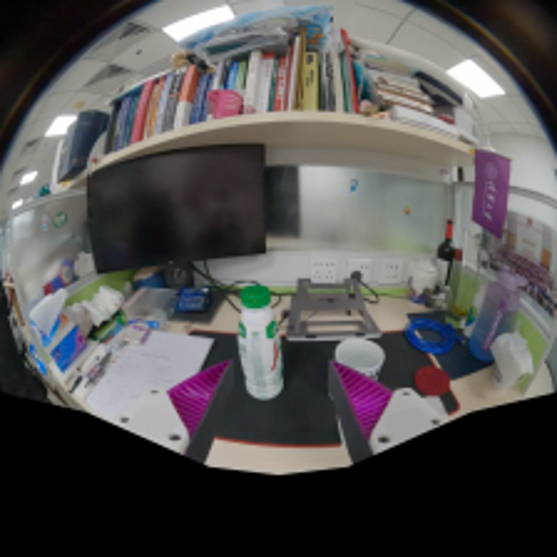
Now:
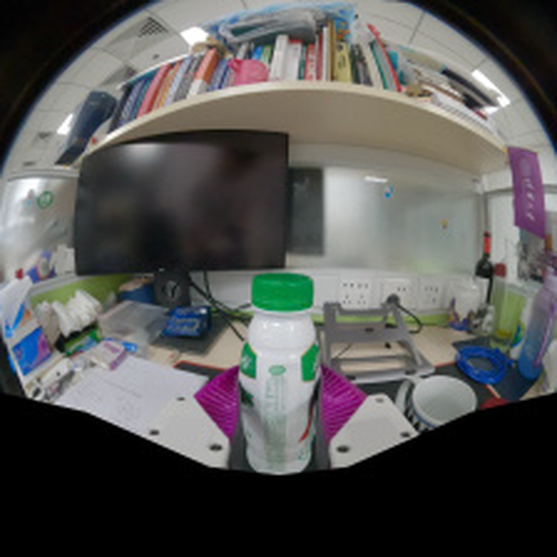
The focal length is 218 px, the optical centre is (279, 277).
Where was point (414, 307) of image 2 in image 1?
[376, 280]
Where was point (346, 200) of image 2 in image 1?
[316, 193]
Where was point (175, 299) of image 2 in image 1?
[181, 281]
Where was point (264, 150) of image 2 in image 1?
[244, 159]
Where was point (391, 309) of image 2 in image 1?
[352, 284]
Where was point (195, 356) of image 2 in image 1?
[203, 325]
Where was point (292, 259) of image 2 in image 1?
[272, 243]
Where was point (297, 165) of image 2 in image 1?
[273, 165]
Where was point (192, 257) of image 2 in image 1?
[193, 250]
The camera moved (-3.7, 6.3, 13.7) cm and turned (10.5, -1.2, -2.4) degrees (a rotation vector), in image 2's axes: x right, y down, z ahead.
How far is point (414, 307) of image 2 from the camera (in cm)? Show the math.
Match in image 1: (376, 280)
Lens distortion: too large to triangulate
Depth by eye ≈ 50.1 cm
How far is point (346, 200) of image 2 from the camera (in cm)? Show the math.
Match in image 1: (316, 193)
Lens distortion: too large to triangulate
Depth by eye ≈ 50.6 cm
